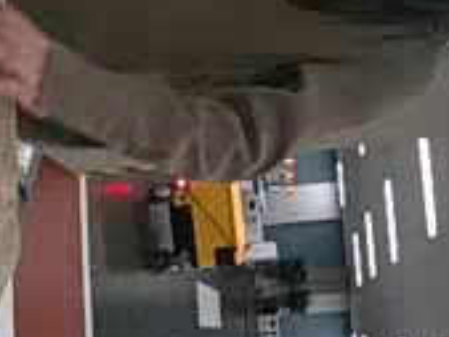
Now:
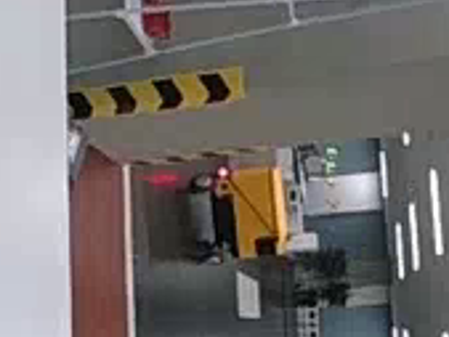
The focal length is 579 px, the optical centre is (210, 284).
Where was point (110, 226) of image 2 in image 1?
[66, 237]
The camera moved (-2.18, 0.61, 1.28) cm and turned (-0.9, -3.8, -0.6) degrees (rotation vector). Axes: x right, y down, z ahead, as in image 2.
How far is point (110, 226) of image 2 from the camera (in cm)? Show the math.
In image 1: (66, 237)
Lens distortion: small
Corrected for the turn = (66, 237) rotated by (0.9, 3.8, 0.6) degrees = (107, 227)
Parallax in x = 107 − 110 = -3 px, too small to triangulate
Depth by eye ≈ 304.5 cm
